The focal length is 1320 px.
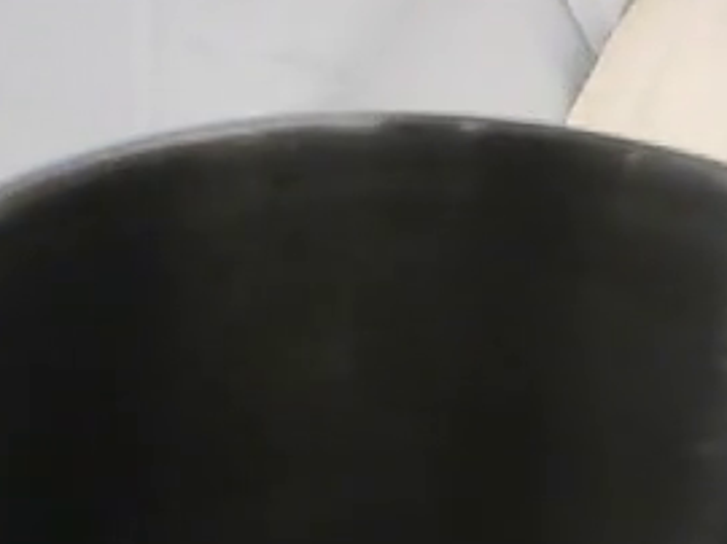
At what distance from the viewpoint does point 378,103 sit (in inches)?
24.57

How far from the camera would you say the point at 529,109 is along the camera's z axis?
71.3 centimetres

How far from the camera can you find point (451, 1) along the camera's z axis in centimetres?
68.0

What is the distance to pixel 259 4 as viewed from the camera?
1.917ft

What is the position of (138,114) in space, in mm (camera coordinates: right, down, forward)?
(-87, -61, 526)

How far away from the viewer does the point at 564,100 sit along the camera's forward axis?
0.738 metres

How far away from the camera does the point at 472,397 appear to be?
0.133 m

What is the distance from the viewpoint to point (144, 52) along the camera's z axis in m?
0.534

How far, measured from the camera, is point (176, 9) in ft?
1.807

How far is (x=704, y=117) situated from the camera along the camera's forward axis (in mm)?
622
